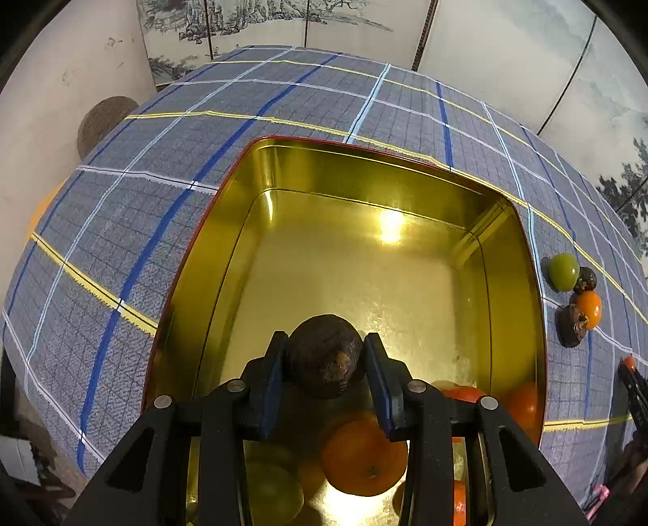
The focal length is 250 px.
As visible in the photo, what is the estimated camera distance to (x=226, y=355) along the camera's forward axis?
12.1 cm

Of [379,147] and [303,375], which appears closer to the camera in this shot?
[303,375]

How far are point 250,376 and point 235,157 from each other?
0.180 m

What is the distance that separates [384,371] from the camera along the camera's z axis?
0.084 m

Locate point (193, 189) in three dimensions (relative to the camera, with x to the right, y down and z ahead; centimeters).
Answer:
(-10.4, -6.7, 16.9)

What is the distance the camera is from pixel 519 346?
10.6 cm

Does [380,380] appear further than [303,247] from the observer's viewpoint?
No

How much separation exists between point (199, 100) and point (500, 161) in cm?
40.0

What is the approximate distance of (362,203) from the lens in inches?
6.69

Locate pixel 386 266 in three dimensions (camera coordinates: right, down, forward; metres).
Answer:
(0.039, -0.004, 0.152)

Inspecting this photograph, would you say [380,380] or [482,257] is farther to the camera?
[482,257]

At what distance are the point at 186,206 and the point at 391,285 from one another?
0.512 ft

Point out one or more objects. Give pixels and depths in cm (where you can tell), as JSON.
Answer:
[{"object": "dark brown round fruit", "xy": [325, 351], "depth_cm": 9.9}, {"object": "round brown disc", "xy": [101, 122]}, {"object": "gold tin", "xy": [308, 162], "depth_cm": 14.1}]

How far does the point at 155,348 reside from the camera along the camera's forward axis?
74mm

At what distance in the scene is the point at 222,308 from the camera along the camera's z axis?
0.131 metres

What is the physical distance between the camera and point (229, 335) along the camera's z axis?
12.6 cm

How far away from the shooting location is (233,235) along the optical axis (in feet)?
0.446

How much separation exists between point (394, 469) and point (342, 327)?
0.228ft
